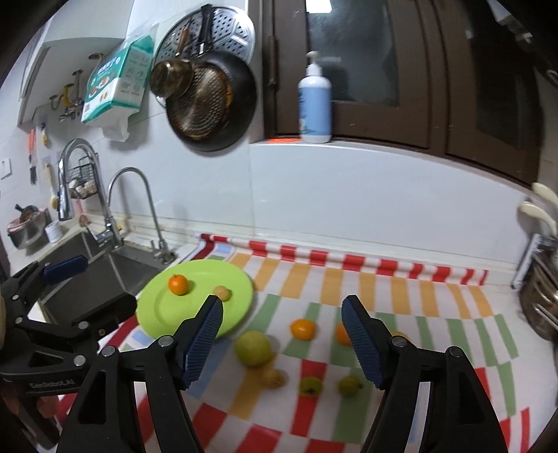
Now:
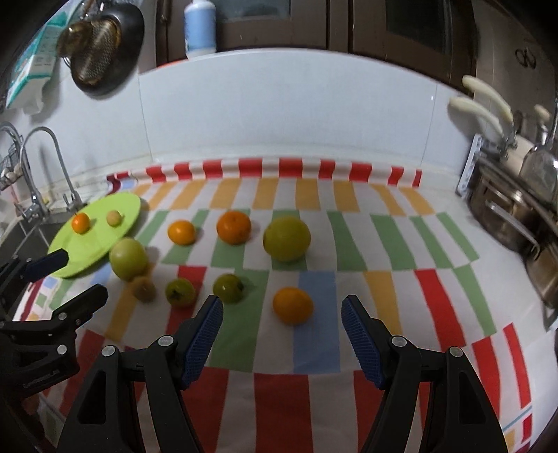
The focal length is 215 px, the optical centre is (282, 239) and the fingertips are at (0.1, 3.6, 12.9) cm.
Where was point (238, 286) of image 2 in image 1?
[358, 386]
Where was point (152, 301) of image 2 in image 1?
[277, 389]
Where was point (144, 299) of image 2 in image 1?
[271, 387]
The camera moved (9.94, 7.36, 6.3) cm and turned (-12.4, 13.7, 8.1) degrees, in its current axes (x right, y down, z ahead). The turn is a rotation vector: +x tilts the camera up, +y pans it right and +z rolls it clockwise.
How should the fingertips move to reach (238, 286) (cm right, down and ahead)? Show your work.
Match in image 1: (358, 386)
Lens distortion: too large to triangulate
Depth ≈ 18.9 cm
Right of the camera ≈ -3.9 cm
Down from the camera ≈ 4.3 cm
From the fingertips = (right, down, depth) − fingertips = (-3.9, 4.3, 18.9) − (0.1, 3.6, 12.9) = (-4.0, 0.7, 6.0) cm
If I closed now, would that point be between the fingertips? no
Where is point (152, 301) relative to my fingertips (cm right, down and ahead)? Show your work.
Match in image 1: (277, 389)
Lens distortion: too large to triangulate
Depth ≈ 19.1 cm
Right of the camera ≈ -13.7 cm
Down from the camera ≈ 6.5 cm
From the fingertips = (right, down, depth) − fingertips = (-13.7, 6.5, 19.1) − (0.1, 3.6, 12.9) = (-13.8, 2.9, 6.2) cm
If I closed now, would that point be between the fingertips? no
